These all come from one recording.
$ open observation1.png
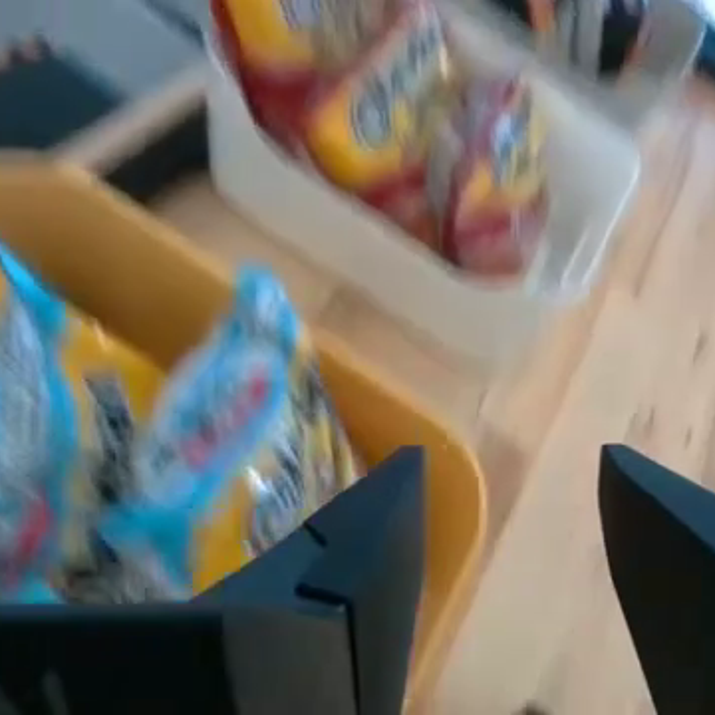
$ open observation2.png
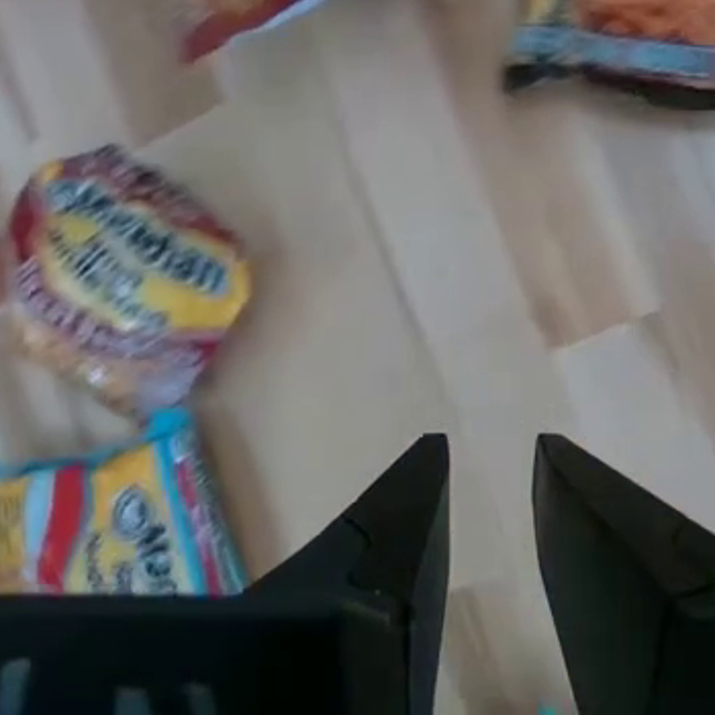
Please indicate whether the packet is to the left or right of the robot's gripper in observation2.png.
left
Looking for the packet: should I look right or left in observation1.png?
right
